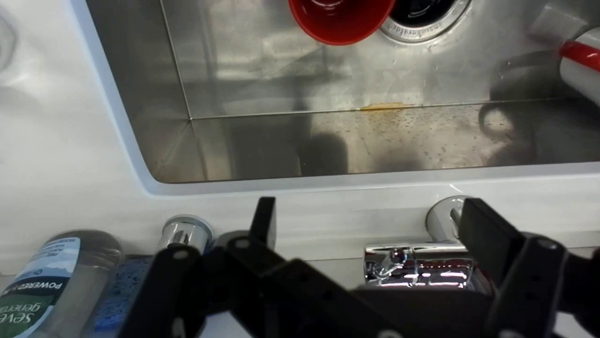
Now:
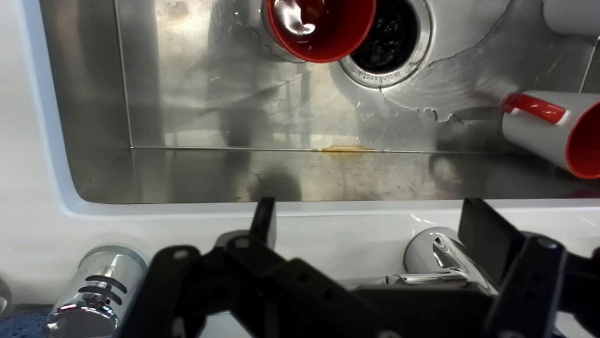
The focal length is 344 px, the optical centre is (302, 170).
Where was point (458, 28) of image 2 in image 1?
out of view
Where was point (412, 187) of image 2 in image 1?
[441, 153]
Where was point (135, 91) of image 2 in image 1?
[187, 70]
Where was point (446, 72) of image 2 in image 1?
[494, 17]
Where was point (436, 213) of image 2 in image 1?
[457, 183]
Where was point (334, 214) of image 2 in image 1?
[359, 188]
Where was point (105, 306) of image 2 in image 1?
hidden
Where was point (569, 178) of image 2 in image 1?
out of view
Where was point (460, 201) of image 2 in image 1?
[485, 169]
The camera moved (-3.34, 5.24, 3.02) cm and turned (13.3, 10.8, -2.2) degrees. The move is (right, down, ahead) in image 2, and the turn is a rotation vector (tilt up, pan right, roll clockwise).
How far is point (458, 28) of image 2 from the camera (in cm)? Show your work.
Match in image 1: out of view, so can't triangulate
Estimated depth ≈ 40.2 cm
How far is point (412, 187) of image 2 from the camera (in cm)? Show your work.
Match in image 1: (441, 153)
Lens distortion: small
Without the rotation = (441, 153) rotated by (-13.3, -10.8, 2.2) degrees = (371, 236)
Shift in y = 236 - 187 = 49 px
Pixels from centre = 236 - 170 = 66 px
Depth = (focal length × move down - pixels from centre × move ahead) / shift = (344 × 5.24 - 66 × 3.02) / 49 = (1802.56 - 199.32) / 49 = 1603.24 / 49 = 32.7 cm
